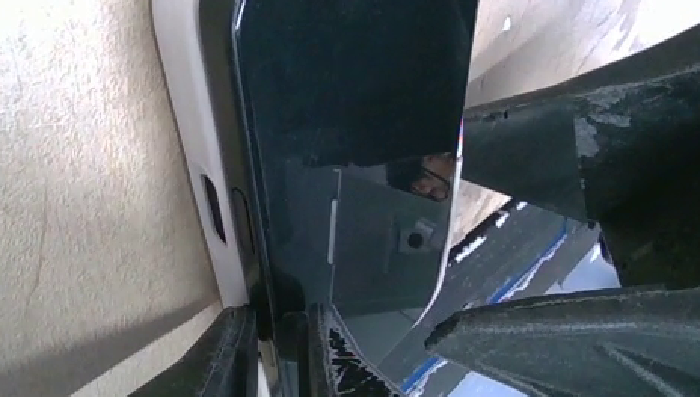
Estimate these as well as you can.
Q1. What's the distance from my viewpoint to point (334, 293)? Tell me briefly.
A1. It's about 6.0 inches away.

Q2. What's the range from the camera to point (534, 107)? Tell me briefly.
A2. Approximately 7.1 inches.

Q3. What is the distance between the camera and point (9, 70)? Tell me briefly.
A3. Estimated at 3.4 inches.

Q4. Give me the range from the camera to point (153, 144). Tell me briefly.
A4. It's 4.5 inches away.

